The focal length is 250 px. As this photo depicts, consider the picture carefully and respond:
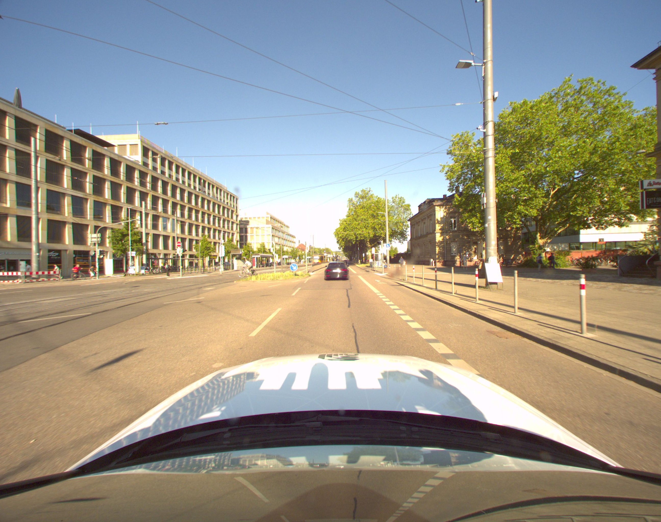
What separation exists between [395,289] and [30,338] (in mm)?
11999

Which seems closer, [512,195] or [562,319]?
[562,319]

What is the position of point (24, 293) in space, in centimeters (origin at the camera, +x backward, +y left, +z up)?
(-1406, 1764, -190)

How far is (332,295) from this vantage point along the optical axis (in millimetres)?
10913

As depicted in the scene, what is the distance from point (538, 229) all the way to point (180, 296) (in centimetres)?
3929

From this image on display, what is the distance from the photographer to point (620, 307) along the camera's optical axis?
647cm

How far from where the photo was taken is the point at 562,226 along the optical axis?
30532 millimetres

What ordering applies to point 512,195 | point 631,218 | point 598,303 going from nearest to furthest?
point 598,303 → point 512,195 → point 631,218

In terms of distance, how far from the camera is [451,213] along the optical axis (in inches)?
1520

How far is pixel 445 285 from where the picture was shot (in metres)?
13.4

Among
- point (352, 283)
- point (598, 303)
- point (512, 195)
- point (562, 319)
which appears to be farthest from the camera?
point (512, 195)

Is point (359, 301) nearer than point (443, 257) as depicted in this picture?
Yes

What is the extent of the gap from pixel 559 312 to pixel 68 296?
1975 centimetres

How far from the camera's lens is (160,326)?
19.4ft

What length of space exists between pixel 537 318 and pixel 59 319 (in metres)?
12.5

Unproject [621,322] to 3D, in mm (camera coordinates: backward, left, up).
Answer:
(-5215, -6035, -1305)

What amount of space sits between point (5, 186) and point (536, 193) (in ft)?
190

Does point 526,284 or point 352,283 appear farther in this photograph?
point 352,283

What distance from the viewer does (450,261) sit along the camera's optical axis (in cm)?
3837

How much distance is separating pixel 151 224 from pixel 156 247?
4.47m

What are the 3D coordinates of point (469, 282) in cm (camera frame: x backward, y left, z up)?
(-1450, -789, -130)

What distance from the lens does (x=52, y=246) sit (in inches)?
1227

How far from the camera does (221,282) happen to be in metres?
19.0
